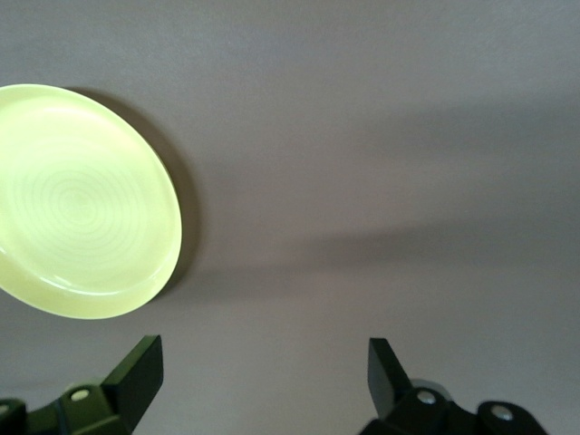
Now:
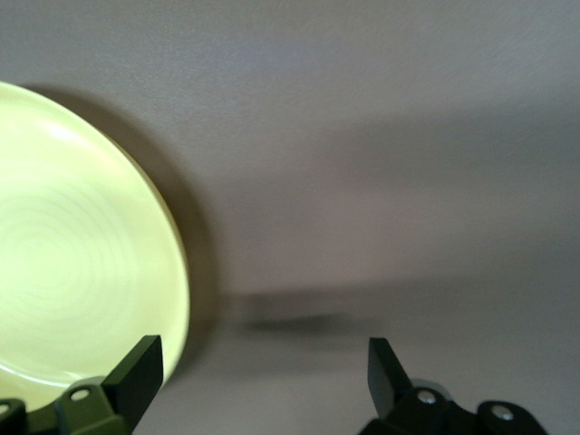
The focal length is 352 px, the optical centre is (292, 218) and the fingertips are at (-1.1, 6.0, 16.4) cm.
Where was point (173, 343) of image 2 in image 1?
[168, 267]
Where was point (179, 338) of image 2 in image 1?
[172, 263]
